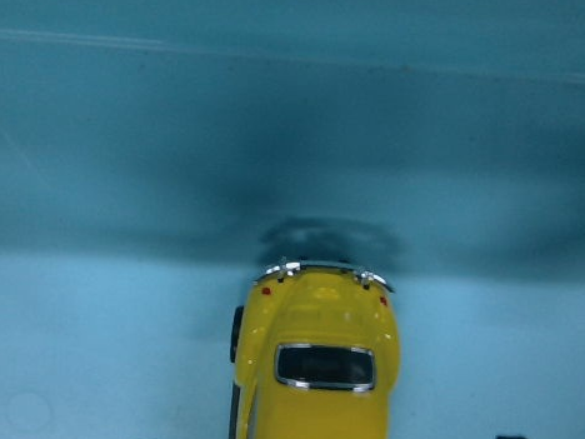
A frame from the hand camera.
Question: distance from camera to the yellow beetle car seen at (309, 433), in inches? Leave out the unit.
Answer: 5.4

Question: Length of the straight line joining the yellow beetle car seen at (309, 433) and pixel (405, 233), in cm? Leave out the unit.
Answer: 6.8

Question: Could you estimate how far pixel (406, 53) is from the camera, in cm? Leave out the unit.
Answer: 16.9

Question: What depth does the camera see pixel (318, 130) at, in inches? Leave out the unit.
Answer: 6.7

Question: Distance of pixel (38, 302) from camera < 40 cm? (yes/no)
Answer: Yes

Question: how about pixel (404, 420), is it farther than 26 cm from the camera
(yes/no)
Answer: No

